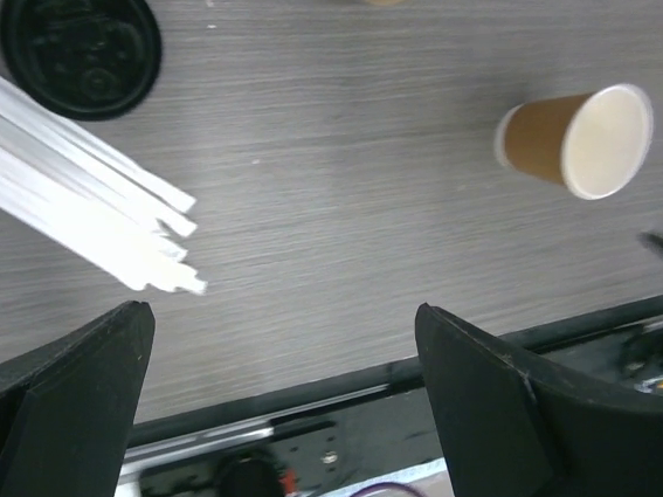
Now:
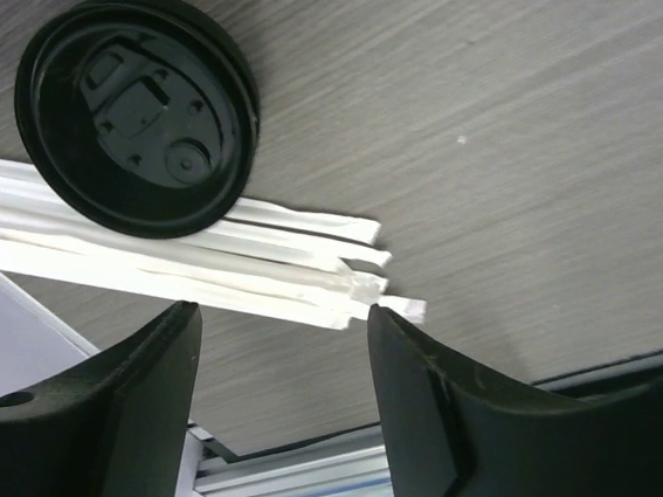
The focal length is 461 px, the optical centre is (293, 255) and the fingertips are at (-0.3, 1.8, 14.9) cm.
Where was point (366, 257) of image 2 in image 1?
[177, 227]
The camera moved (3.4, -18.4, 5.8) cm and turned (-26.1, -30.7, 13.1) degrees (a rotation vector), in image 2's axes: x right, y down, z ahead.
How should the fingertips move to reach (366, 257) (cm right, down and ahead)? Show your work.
Same point in image 1: (177, 227)
Lens distortion: small
Without the rotation = (177, 227) rotated by (26.1, 30.7, -13.1) degrees = (402, -10)
Shift in y = -10 - 257 = -267 px
Pixels from centre = -10 - 255 = -265 px
Depth = (focal length × move down - pixels from centre × move ahead) / shift = (461 × (-18.4) - (-265) × 5.8) / (-267) = (-8482.4 - (-1537)) / (-267) = -6945.4 / (-267) = 26.0 cm
Right of the camera = (x - centre x) × depth / focal length = (366 - 293) × 26.0 / 461 = 4.1 cm
Down from the camera = (y - centre y) × depth / focal length = (257 - 255) × 26.0 / 461 = 0.1 cm
From the fingertips = (right, down, depth) - fingertips = (4.1, 0.1, 26.0) - (-0.3, 1.8, 14.9) = (4.4, -1.7, 11.1) cm
Is that point where the fingertips would close? no
